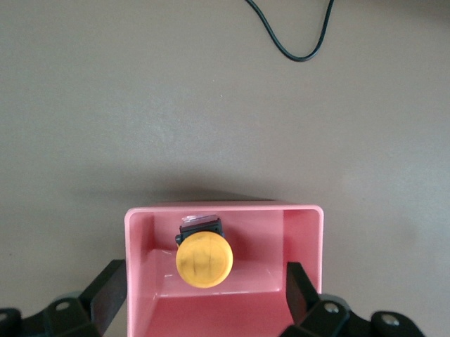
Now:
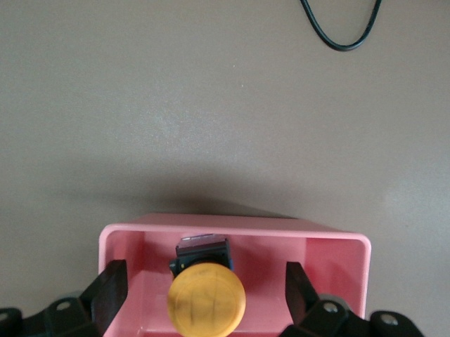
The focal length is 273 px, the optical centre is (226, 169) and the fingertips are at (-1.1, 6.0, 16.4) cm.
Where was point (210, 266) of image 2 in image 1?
[205, 233]
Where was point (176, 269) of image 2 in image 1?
[180, 241]
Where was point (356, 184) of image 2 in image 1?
[319, 168]
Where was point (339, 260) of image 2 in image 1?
[303, 227]
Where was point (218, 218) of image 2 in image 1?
[210, 202]
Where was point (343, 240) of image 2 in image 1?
[305, 211]
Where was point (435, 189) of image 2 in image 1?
[384, 167]
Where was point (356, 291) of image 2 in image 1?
[315, 248]
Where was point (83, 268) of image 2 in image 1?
[105, 251]
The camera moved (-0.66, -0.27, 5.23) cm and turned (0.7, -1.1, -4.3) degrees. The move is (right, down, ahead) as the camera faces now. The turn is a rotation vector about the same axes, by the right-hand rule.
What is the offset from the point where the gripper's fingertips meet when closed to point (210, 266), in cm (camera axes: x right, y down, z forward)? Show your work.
In image 1: (205, 233)
Lens distortion: small
Without the rotation = (205, 233) rotated by (-0.7, 1.1, 4.3) degrees = (205, 235)
Disparity in y = 235 − 266 = -31 px
Pixels from centre = 235 − 169 = 66 px
Depth = (focal length × move down − pixels from centre × move ahead) ÷ disparity = (273 × (-0.27) − 66 × 5.23) ÷ (-31) = (-73.71 − 345.18) ÷ (-31) = -418.89 ÷ (-31) = 13.5 cm
Right of the camera = (x − centre x) × depth ÷ focal length = (210 − 226) × 13.5 ÷ 273 = -0.8 cm
Down from the camera = (y − centre y) × depth ÷ focal length = (266 − 169) × 13.5 ÷ 273 = 4.8 cm
From the fingertips = (right, down, depth) − fingertips = (-0.8, 4.8, 13.5) − (-1.1, 6.0, 16.4) = (0.3, -1.2, -2.9) cm
Would closing now pinch that exact spot? maybe
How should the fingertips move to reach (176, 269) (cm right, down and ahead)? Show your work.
In image 1: (180, 241)
Lens distortion: small
Without the rotation = (180, 241) rotated by (-0.7, 1.1, 4.3) degrees = (180, 241)
Disparity in y = 241 − 269 = -28 px
Pixels from centre = 241 − 169 = 72 px
Depth = (focal length × move down − pixels from centre × move ahead) ÷ disparity = (273 × (-0.27) − 72 × 5.23) ÷ (-28) = (-73.71 − 376.56) ÷ (-28) = -450.27 ÷ (-28) = 16.1 cm
Right of the camera = (x − centre x) × depth ÷ focal length = (176 − 226) × 16.1 ÷ 273 = -2.9 cm
Down from the camera = (y − centre y) × depth ÷ focal length = (269 − 169) × 16.1 ÷ 273 = 5.9 cm
From the fingertips = (right, down, depth) − fingertips = (-2.9, 5.9, 16.1) − (-1.1, 6.0, 16.4) = (-1.8, -0.1, -0.3) cm
Would closing now pinch that exact spot? yes
